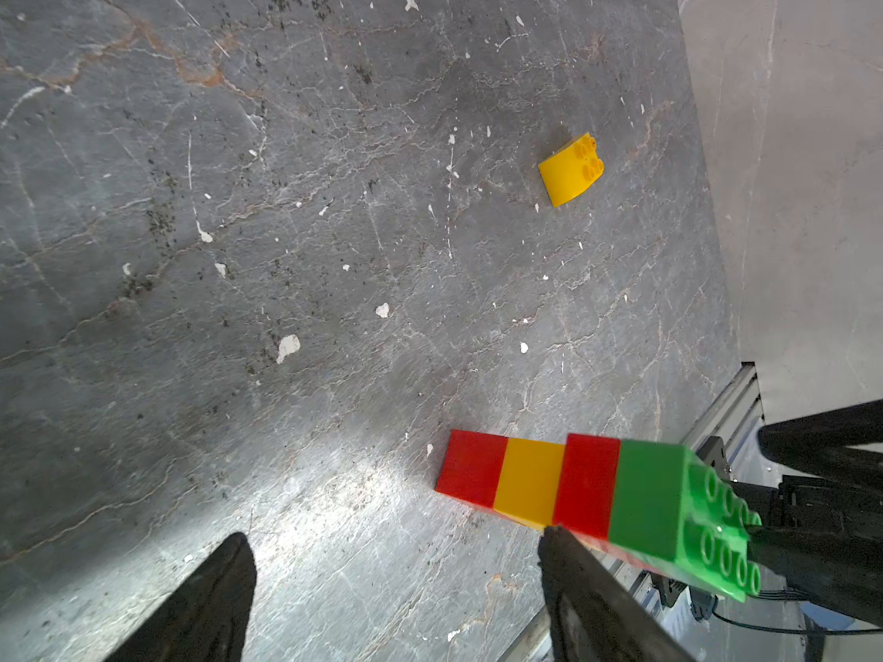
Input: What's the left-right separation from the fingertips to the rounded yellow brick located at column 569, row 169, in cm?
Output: right by 12.1
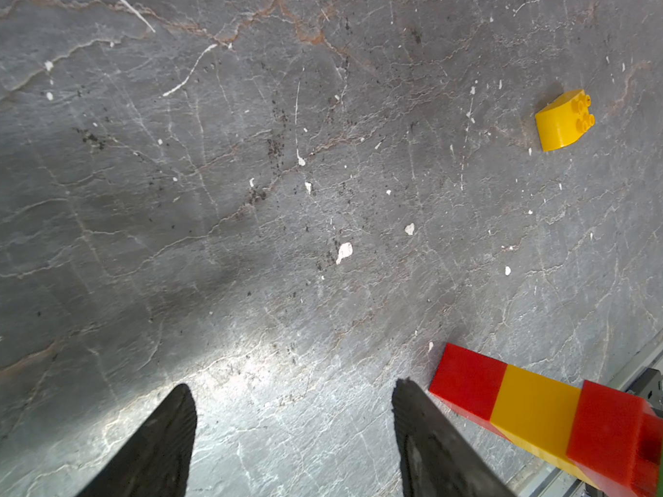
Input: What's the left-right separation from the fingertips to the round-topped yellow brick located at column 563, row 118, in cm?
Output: right by 21.9
